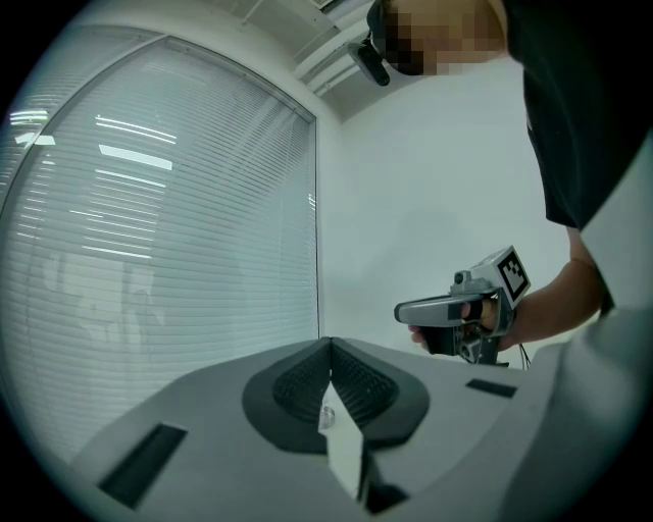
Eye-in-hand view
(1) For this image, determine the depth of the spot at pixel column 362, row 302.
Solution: About 75.5 cm
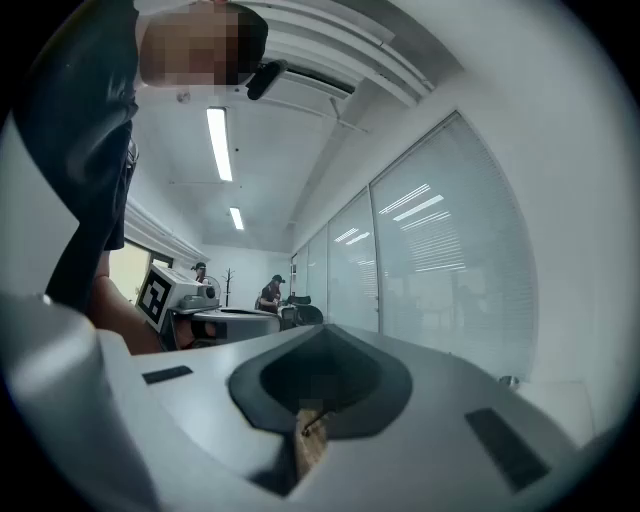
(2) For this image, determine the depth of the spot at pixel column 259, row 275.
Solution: About 443.9 cm
